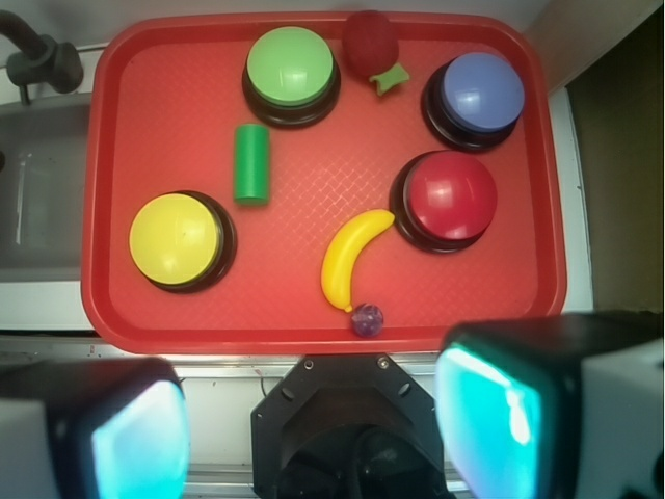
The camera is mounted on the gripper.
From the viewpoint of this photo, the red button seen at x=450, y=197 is 0.264 metres away.
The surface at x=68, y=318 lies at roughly 0.290 metres from the camera.
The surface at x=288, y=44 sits 0.281 metres from the camera.
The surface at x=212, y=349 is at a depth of 0.275 metres.
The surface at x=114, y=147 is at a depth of 0.298 metres.
